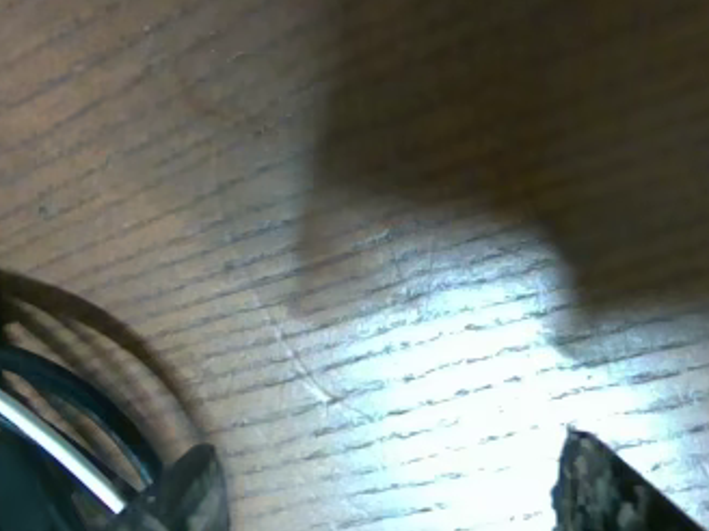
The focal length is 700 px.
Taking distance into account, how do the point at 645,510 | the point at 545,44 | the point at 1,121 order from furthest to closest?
the point at 1,121 > the point at 545,44 > the point at 645,510

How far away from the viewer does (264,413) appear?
130 millimetres

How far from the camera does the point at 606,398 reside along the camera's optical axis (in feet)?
0.370

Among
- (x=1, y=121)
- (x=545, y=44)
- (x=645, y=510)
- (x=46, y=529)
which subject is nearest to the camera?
(x=645, y=510)

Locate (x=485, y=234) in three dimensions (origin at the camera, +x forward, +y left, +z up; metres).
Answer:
(0.107, -0.020, 0.005)

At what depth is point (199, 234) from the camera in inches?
4.68

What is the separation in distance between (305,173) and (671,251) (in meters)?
0.056

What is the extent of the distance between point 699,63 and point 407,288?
5.3cm

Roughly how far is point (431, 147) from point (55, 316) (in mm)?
78

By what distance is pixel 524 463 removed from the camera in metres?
0.121

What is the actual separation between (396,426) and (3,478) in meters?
0.079

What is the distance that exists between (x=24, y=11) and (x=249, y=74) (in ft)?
0.125

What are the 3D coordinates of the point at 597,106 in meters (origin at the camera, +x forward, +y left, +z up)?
(0.096, -0.034, 0.022)

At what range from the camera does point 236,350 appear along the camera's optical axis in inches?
4.96

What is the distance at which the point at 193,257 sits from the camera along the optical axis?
0.121 meters

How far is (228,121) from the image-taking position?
110 millimetres

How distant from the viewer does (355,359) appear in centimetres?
12.1

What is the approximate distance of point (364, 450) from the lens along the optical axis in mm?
128

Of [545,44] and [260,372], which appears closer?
[545,44]

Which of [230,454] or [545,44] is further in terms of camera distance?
[230,454]

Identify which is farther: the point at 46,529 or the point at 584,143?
the point at 46,529

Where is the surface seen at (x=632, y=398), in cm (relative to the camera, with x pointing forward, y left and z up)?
(11.2, -4.5, -2.1)
